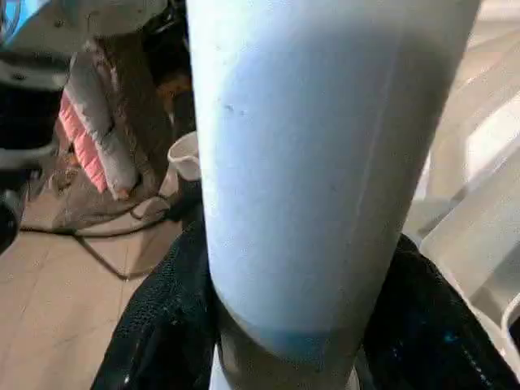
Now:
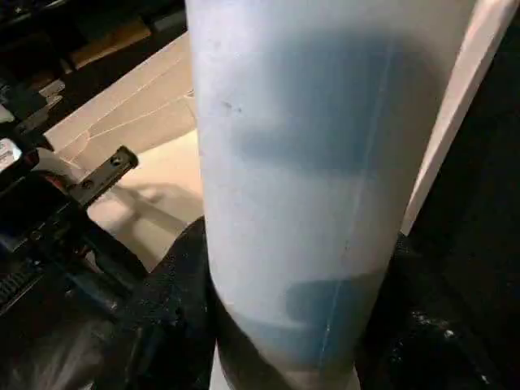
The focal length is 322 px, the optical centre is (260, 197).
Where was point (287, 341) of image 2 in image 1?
moved
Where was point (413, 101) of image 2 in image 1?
on the gripper
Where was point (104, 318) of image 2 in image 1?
hidden
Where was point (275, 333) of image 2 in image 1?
moved
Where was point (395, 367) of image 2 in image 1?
on the gripper
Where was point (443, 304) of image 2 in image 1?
on the gripper
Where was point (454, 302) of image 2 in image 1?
on the gripper
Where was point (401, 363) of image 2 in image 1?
on the gripper
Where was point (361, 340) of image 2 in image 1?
on the gripper
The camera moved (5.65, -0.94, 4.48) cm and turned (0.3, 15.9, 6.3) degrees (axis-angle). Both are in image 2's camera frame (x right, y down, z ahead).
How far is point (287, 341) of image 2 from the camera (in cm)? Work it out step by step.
Same point in image 1: it moved, so can't triangulate
Depth by eye: about 7.1 cm
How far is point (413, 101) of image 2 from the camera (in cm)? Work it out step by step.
Same point in image 1: it moves with the camera, so can't triangulate
Depth by eye: about 4.8 cm
